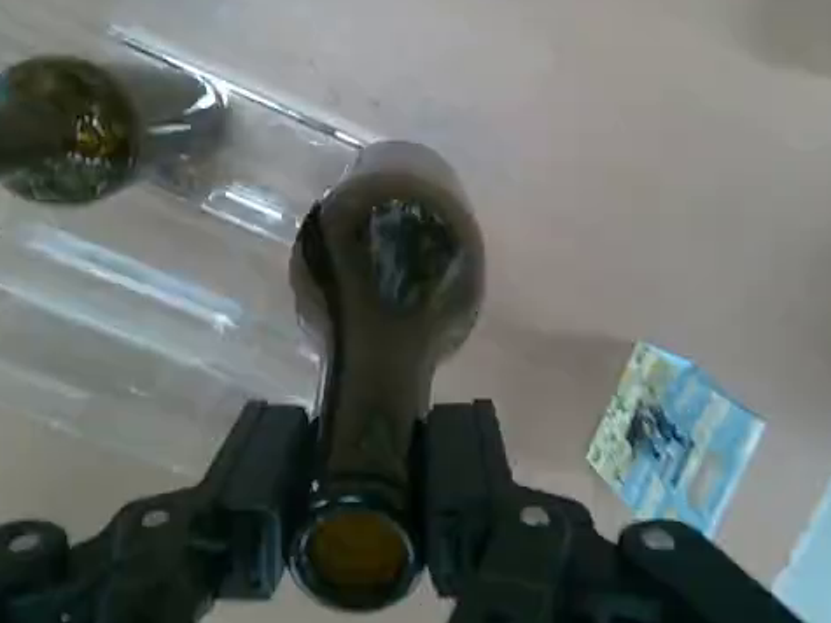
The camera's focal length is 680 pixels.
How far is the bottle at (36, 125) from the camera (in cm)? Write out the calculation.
Real size ≈ 6.3 cm
Endpoints: (36, 58), (36, 200)
Size in the image = 200 - 58 = 142 px
Distance = focal length · real size / size in the image = 680 · 6.3 / 142 = 30.2 cm
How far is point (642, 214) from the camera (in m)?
0.590
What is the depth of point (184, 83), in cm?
53.6
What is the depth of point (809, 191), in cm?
60.2
